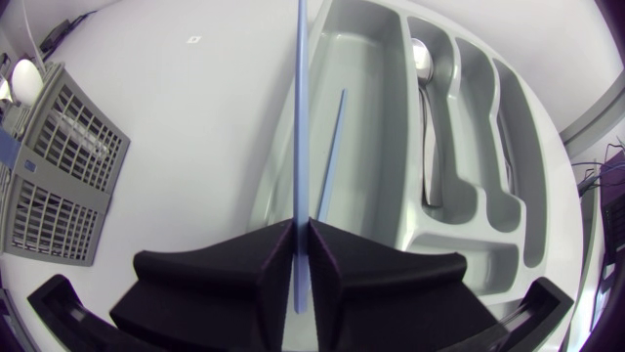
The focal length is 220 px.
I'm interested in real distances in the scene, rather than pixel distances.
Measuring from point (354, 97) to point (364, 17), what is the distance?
4.35 inches

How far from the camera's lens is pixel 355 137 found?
0.19 metres

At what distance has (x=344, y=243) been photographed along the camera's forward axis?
63 millimetres

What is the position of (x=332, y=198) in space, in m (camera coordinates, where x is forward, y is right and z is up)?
(0.167, 0.022, -0.026)

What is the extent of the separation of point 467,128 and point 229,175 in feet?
0.82

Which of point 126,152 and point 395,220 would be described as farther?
point 126,152

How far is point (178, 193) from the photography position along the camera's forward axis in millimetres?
163

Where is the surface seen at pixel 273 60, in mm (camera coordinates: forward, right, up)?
(223, -32, 115)

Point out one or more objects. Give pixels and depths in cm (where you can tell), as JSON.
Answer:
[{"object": "blue chopstick", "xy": [299, 147]}, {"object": "spoon", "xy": [422, 60], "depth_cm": 20.4}, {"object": "organizer", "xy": [392, 147], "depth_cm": 15.8}]

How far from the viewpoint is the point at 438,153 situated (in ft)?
0.60

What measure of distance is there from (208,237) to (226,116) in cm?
10.7

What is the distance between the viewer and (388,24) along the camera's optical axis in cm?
20.5

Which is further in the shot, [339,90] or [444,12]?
[444,12]

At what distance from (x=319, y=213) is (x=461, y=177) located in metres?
0.12

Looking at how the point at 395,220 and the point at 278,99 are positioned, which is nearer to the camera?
the point at 395,220

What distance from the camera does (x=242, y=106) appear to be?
198 mm

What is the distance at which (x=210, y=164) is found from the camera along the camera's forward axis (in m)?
0.17

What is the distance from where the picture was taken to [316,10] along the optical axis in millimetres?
273
